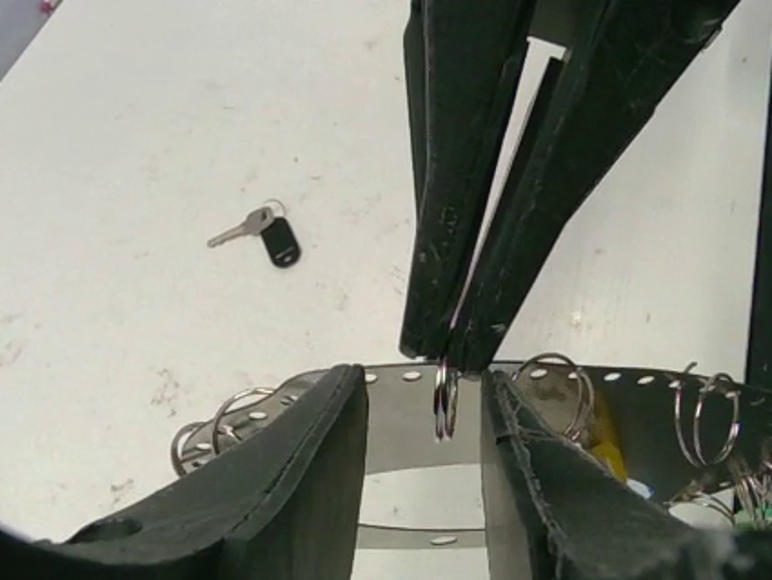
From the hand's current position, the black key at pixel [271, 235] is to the left.
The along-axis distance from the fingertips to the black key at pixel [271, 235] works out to 30.4 cm.
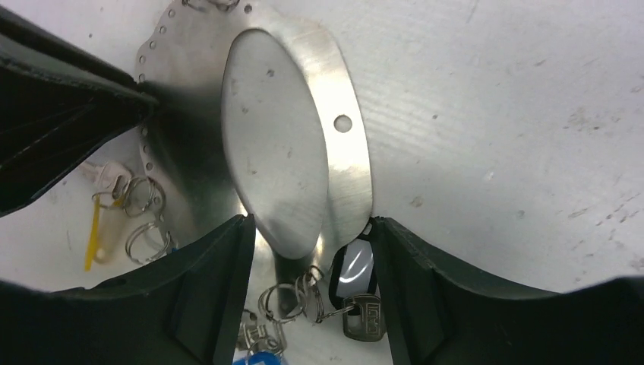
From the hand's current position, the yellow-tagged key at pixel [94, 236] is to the left.
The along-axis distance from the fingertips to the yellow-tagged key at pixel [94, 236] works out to 1.6 cm.
